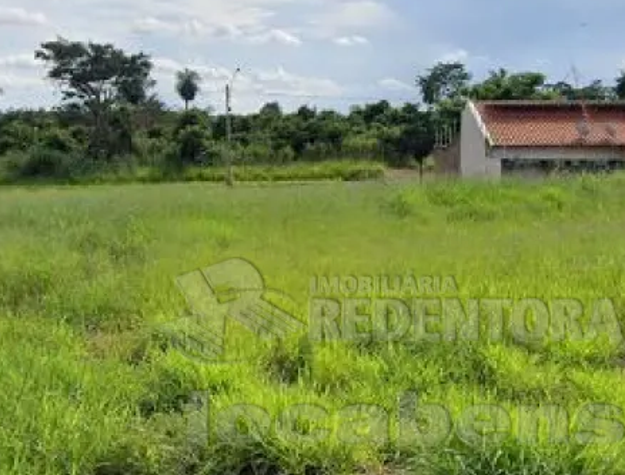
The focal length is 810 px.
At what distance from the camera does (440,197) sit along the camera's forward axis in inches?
505

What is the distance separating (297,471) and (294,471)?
11 millimetres

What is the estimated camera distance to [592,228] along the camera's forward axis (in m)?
9.32

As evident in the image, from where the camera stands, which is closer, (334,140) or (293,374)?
(293,374)

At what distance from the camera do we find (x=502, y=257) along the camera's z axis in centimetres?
702

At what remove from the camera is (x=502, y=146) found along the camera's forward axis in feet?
88.2

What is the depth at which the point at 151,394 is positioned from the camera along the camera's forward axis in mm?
3486

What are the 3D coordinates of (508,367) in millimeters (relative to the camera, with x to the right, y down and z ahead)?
(911, 602, 3675)

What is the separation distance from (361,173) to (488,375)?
28.3 meters

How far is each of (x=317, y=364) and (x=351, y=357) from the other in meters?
0.21

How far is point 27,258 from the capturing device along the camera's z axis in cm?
710

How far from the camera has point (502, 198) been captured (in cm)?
1263

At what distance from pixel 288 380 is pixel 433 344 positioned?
0.87m

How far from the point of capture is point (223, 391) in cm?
337

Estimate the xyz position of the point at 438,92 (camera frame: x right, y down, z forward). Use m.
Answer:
(6.84, -7.66, 44.54)

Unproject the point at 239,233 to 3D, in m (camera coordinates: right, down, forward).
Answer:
(-0.78, -0.02, 9.06)

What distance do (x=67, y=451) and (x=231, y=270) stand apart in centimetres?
369

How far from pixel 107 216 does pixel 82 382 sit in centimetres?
776

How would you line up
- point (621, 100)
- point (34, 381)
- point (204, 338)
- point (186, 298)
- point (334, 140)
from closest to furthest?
point (34, 381)
point (204, 338)
point (186, 298)
point (621, 100)
point (334, 140)

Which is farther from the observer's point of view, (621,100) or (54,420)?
(621,100)

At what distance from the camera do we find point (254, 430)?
2.79 m

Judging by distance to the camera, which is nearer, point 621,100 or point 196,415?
point 196,415

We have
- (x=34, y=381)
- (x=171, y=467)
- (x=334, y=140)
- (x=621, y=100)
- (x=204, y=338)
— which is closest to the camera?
(x=171, y=467)
